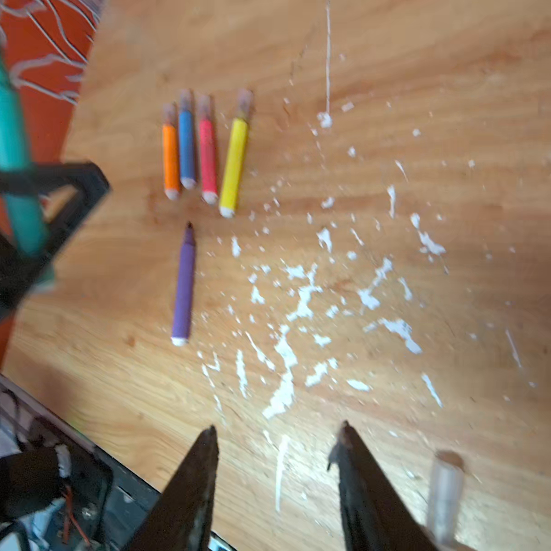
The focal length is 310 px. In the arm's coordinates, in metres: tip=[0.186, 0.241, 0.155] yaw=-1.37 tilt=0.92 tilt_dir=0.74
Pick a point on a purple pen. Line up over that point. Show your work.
Purple pen: pixel (188, 249)
Spot straight below the gripper: (390, 398)
Error right in the picture ≈ -0.194 m
Error up in the picture ≈ 0.132 m
Picture right, in the arm's axes = (cos(yaw), sin(yaw)) = (cos(-1.37), sin(-1.37)) = (0.199, -0.980)
Picture up, in the arm's axes = (-sin(yaw), cos(yaw)) = (0.980, 0.199)
Move = error right × picture right + error up × picture up = -0.194 × (0.199, -0.980) + 0.132 × (0.980, 0.199) = (0.091, 0.216) m
Goal = tip + move = (0.186, 0.241) + (0.091, 0.216) = (0.277, 0.457) m
Length of the move = √(0.091² + 0.216²) = 0.234 m
Lined up already (within 0.02 m)? 0.234 ≥ 0.02, so no
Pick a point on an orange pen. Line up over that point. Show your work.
Orange pen: pixel (170, 111)
Spot straight below the gripper: (390, 398)
Error right in the picture ≈ -0.250 m
Error up in the picture ≈ 0.325 m
Picture right, in the arm's axes = (cos(yaw), sin(yaw)) = (cos(-1.37), sin(-1.37)) = (0.199, -0.980)
Picture up, in the arm's axes = (-sin(yaw), cos(yaw)) = (0.980, 0.199)
Move = error right × picture right + error up × picture up = -0.250 × (0.199, -0.980) + 0.325 × (0.980, 0.199) = (0.269, 0.310) m
Goal = tip + move = (0.186, 0.241) + (0.269, 0.310) = (0.455, 0.551) m
Length of the move = √(0.269² + 0.310²) = 0.410 m
Lined up already (within 0.02 m)? 0.410 ≥ 0.02, so no
